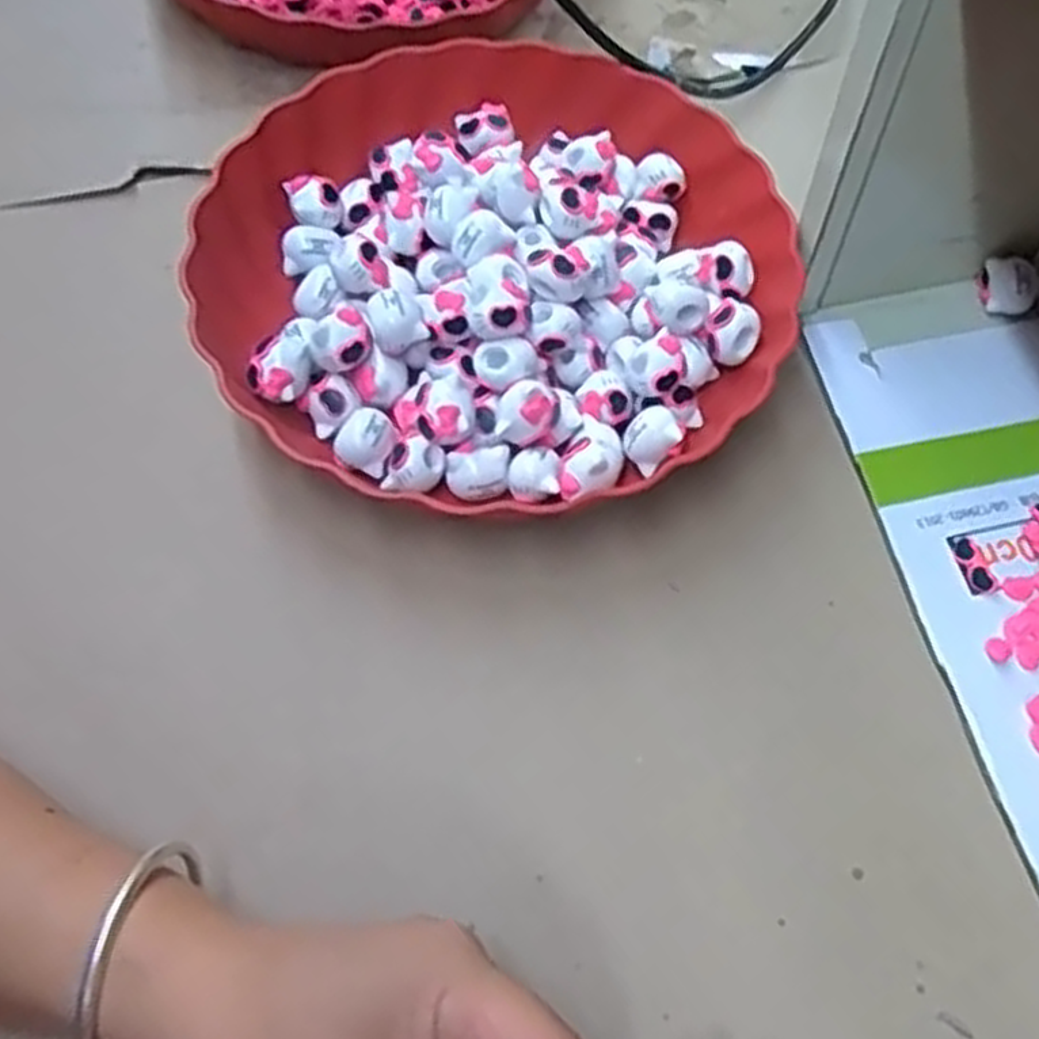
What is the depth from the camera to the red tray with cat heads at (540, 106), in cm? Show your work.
Opposite edges: (178, 277), (804, 277)
True span across the view ~ 27.0 cm
Span in pixels = 804 - 178 = 626 px
Focal length ~ 1040 px
Distance = focal length * true span / span in pixels = 1040 * 27.0 / 626 = 44.9 cm
